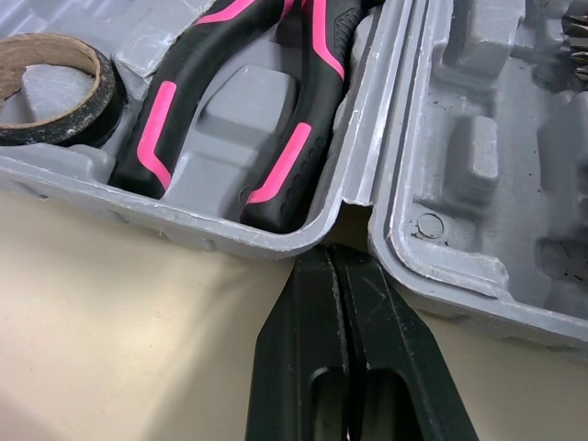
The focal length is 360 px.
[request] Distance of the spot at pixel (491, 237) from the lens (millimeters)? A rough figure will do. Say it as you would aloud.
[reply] one hundred one millimetres
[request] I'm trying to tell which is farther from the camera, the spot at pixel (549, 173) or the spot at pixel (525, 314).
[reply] the spot at pixel (549, 173)
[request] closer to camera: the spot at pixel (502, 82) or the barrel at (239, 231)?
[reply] not found
